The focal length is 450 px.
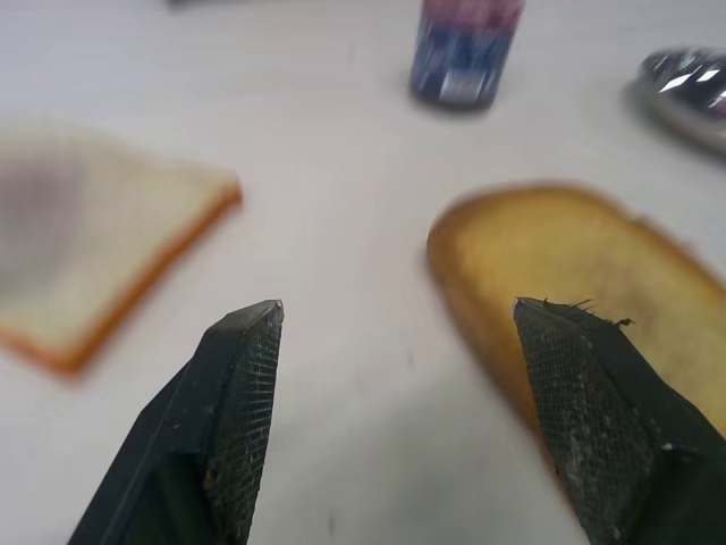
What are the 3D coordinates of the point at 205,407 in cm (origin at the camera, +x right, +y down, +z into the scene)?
(-2.2, 1.9, 6.4)

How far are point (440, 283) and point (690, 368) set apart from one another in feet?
0.289

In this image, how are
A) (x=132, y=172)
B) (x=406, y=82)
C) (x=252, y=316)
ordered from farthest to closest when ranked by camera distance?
(x=406, y=82)
(x=132, y=172)
(x=252, y=316)

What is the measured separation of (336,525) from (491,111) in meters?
0.263

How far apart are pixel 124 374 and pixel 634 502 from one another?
14.7 centimetres

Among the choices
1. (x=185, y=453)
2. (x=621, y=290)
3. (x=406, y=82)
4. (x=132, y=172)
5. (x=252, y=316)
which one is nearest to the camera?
(x=185, y=453)

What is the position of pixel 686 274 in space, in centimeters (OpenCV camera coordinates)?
(13.2, 0.0, 18.2)

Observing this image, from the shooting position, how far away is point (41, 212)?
0.595 ft

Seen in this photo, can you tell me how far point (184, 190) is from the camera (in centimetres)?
19.9

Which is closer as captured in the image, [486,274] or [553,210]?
[486,274]

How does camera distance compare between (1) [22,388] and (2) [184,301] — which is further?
(2) [184,301]

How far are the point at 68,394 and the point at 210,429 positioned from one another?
0.112 metres

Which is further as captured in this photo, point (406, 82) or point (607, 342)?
point (406, 82)

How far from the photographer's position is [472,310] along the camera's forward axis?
0.157m

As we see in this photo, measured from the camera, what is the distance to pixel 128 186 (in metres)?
0.197

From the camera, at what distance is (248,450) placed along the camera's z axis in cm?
7.5

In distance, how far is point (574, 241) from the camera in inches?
7.36

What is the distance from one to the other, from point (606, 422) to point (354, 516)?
7.5 cm

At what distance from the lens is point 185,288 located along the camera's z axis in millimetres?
177

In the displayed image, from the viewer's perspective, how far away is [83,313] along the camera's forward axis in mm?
153

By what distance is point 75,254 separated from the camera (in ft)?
0.556

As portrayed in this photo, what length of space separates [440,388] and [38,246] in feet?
0.523

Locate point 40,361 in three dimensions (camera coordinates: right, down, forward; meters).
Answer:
(-0.104, 0.028, 0.144)
